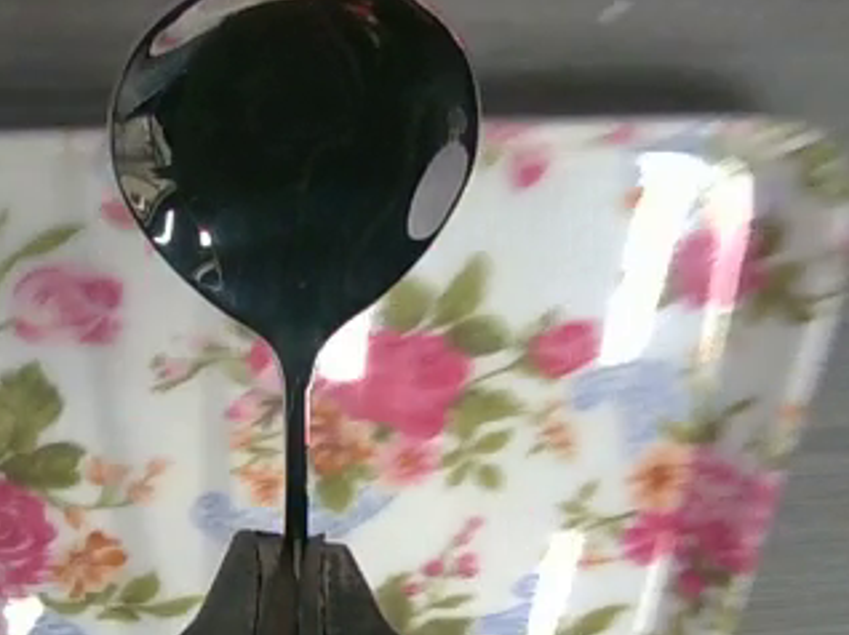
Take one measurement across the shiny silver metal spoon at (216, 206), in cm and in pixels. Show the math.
Real size ~ 3.3 cm
Edge pixels: (113, 159), (390, 286)
Size in pixels = sqrt((390 - 113)**2 + (286 - 159)**2) = 305 px
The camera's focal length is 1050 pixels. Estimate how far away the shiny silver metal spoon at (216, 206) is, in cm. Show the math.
Distance from the camera = focal length * real size / size in pixels = 1050 * 3.3 / 305 = 11.4 cm
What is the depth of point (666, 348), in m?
0.20
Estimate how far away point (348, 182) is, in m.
0.11
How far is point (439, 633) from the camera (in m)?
0.23
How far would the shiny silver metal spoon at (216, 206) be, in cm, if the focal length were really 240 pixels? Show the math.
Distance from the camera = focal length * real size / size in pixels = 240 * 3.3 / 305 = 2.6 cm
